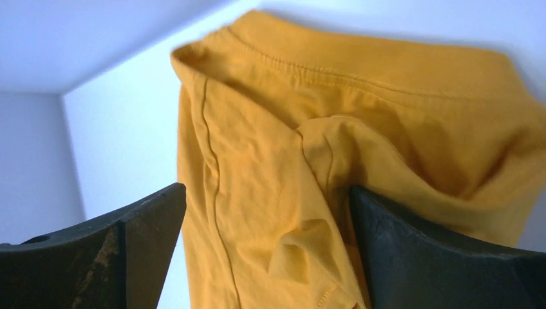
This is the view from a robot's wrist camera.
- Horizontal alignment with the orange cloth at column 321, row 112 requires moving which way, left or right? Tell me briefly.
- Looks like right.
- how far ahead along the gripper direction is the orange cloth
I need it in millimetres. Tell me briefly.
- Something like 32 millimetres.
